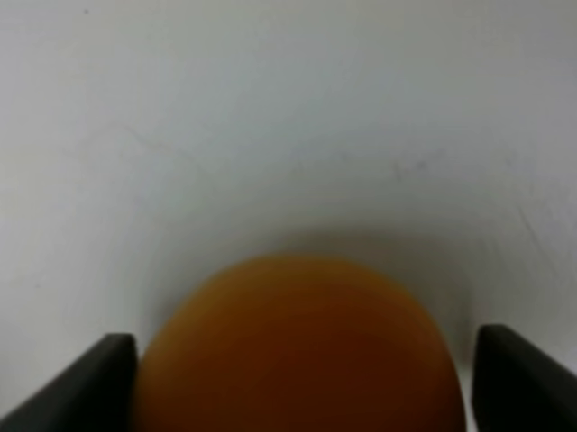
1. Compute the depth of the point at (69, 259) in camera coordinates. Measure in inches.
5.4
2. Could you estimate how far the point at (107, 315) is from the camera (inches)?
5.5
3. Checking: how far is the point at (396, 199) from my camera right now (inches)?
5.3
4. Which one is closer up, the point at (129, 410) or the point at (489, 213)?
point at (129, 410)
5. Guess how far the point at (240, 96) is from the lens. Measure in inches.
5.1
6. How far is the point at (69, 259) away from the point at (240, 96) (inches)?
2.3
